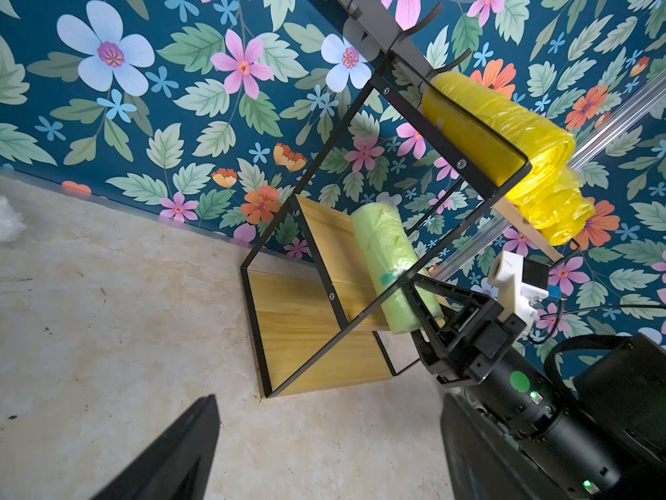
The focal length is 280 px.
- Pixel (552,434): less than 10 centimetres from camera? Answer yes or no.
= no
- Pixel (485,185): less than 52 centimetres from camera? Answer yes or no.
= yes
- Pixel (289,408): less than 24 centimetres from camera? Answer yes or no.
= no
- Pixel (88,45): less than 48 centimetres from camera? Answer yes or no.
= yes
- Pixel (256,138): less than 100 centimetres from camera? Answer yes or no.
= yes
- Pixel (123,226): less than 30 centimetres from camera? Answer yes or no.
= no
